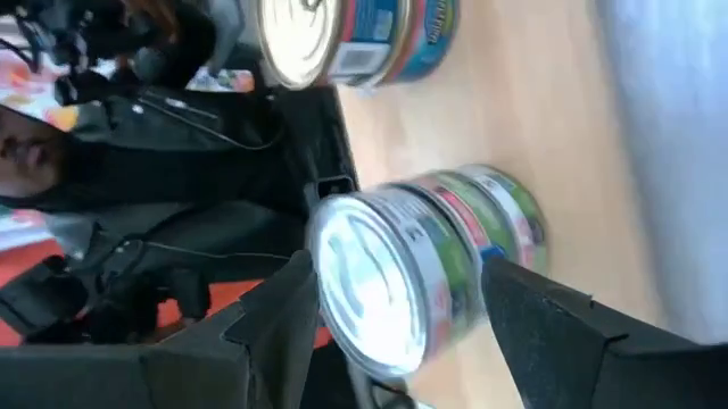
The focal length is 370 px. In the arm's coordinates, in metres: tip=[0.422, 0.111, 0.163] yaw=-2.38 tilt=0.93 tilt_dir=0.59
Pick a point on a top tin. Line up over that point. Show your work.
Top tin: pixel (375, 284)
Going straight down, the gripper lands at: (582, 212)
Gap right in the image: about -0.036 m
Gap up in the image: about -0.023 m
Image right, in the arm's axes = (cos(yaw), sin(yaw)) = (cos(-2.38), sin(-2.38)) = (-0.724, -0.690)
Image up, in the arm's axes = (-sin(yaw), cos(yaw)) = (0.690, -0.724)
Move = gap right * image right + gap up * image up = -0.036 * (-0.724, -0.690) + (-0.023) * (0.690, -0.724) = (0.010, 0.041) m
Goal = tip + move = (0.422, 0.111) + (0.010, 0.041) = (0.432, 0.152) m
Distance to move = sqrt(0.010^2 + 0.041^2) = 0.042 m
Already lined up (within 0.02 m)? 0.042 >= 0.02, so no
